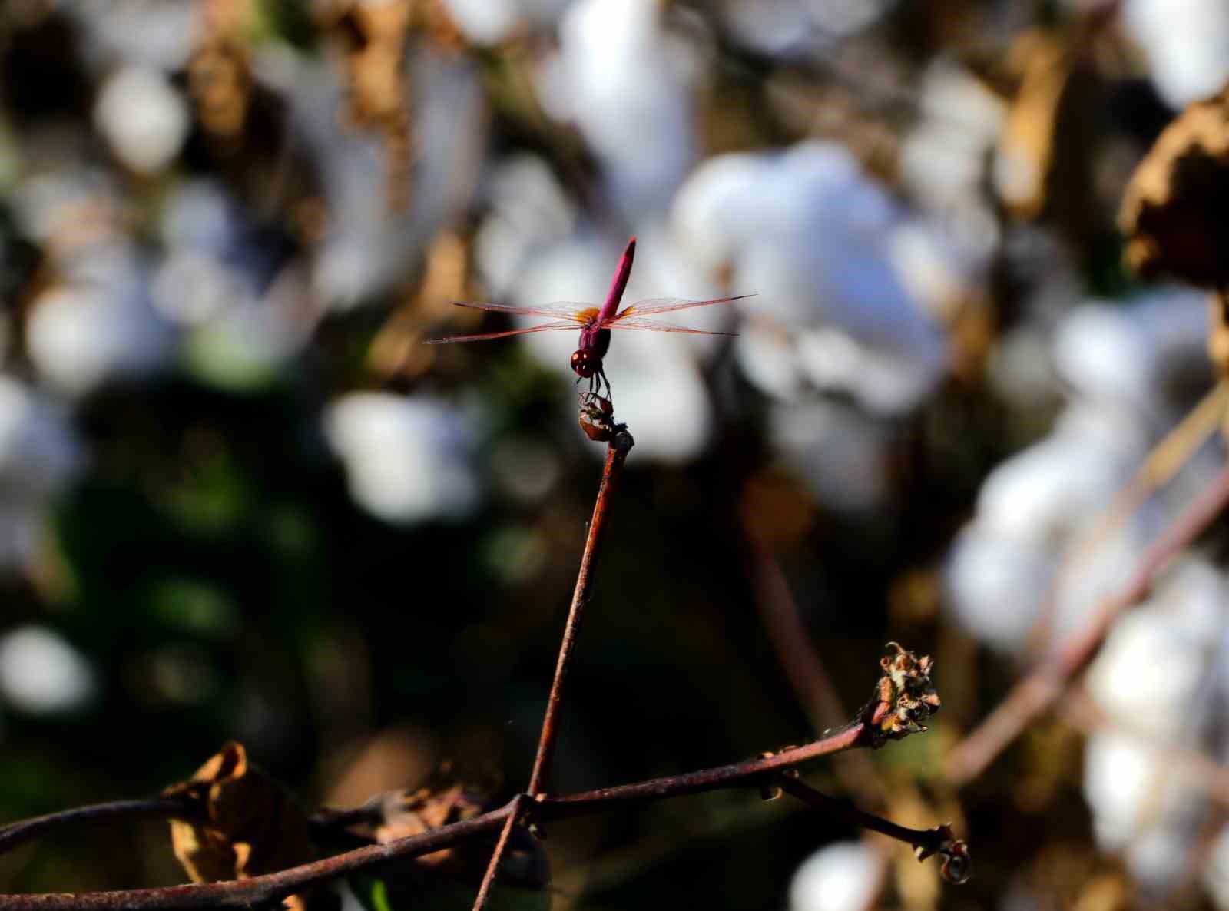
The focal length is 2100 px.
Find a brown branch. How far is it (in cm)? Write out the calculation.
Pixel: (578, 605)
Edge pixels: (534, 792), (622, 430)
Size in pixels = sqrt((622 - 534)**2 + (792 - 430)**2) = 373 px
Real size ~ 5.9 cm
Distance = focal length * real size / size in pixels = 2100 * 5.9 / 373 = 33.2 cm
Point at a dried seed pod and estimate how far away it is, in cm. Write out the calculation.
Pixel: (901, 696)
Edge pixels: (889, 739), (913, 654)
Size in pixels = sqrt((913 - 889)**2 + (739 - 654)**2) = 88 px
Real size ~ 1.4 cm
Distance = focal length * real size / size in pixels = 2100 * 1.4 / 88 = 33.4 cm
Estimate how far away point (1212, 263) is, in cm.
48.1
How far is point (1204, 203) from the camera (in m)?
0.481
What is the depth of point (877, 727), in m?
0.345
